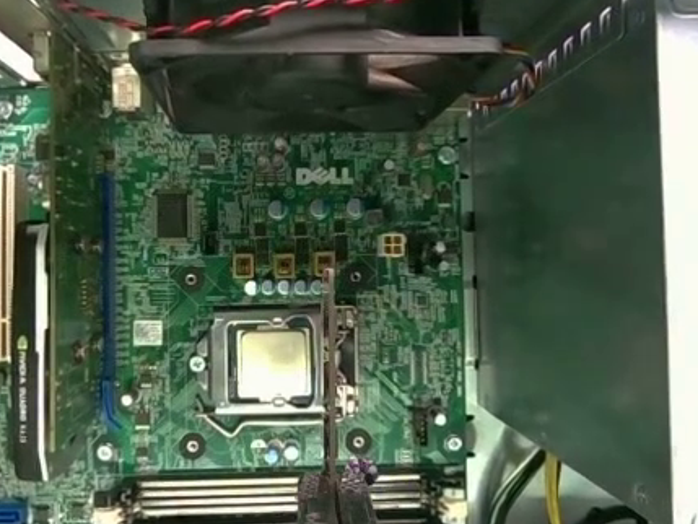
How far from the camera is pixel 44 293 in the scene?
0.214 meters

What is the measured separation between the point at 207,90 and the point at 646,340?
14.4 cm

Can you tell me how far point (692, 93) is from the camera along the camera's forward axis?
166 mm

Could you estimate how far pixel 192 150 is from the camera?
11.45 inches

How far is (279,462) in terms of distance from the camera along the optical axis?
0.964 ft

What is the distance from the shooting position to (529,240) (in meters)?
0.250

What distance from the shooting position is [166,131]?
28.9 centimetres

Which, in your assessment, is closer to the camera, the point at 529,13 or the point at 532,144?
the point at 529,13

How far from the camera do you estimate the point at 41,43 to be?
0.713ft

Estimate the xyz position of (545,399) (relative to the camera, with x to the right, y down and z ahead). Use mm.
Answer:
(70, 49, 239)

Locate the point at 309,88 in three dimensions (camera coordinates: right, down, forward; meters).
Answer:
(-0.012, -0.053, 0.194)

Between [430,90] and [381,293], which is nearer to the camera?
[430,90]

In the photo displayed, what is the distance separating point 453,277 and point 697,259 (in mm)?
144

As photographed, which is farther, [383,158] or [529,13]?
[383,158]

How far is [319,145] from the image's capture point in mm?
298

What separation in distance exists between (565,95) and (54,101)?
0.174 m

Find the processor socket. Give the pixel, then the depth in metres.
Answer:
(270, 365), 0.288 metres

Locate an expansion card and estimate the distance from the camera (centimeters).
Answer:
(31,334), 21.3 centimeters

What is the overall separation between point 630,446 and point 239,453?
0.560 ft
